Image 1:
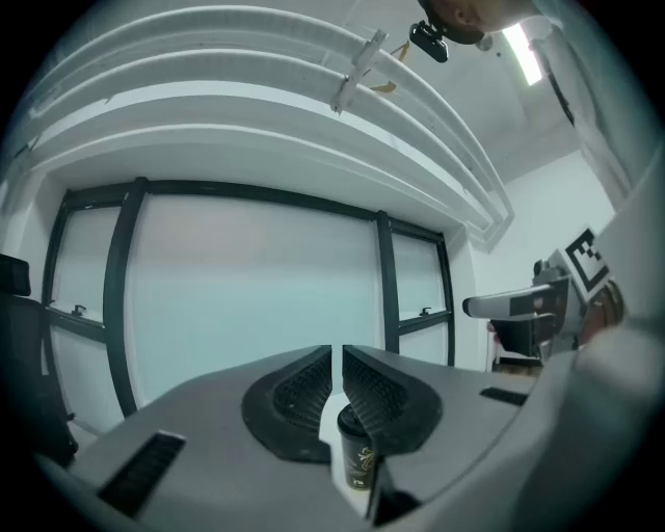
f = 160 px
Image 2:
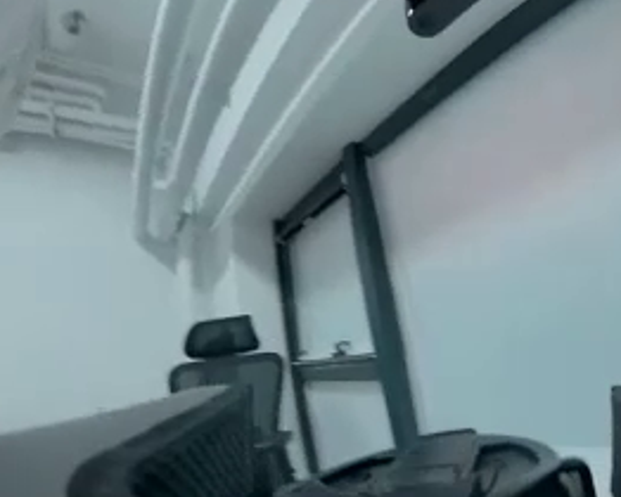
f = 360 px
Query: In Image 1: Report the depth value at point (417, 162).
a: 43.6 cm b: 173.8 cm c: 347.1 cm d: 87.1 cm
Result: d
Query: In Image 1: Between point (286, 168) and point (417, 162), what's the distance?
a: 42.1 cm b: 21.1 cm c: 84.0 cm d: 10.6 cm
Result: c
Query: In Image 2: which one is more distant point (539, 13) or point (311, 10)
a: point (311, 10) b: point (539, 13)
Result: a
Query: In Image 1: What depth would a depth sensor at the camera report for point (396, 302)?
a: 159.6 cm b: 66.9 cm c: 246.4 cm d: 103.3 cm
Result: d
